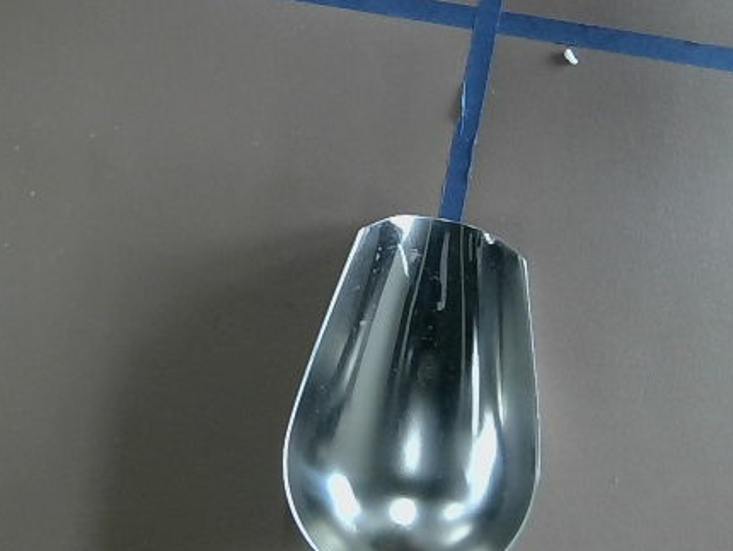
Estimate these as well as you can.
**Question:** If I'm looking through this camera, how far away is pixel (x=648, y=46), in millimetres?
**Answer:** It's about 338 millimetres away.

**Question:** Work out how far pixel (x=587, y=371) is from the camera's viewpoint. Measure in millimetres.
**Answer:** Looks like 338 millimetres.

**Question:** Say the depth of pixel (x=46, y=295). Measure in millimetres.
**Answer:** About 346 millimetres from the camera.

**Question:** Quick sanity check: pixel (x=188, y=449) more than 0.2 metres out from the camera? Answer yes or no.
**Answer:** yes

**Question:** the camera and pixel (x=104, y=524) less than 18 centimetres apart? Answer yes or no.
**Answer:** no

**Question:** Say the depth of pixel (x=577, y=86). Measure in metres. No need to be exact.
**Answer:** Depth: 0.34 metres.

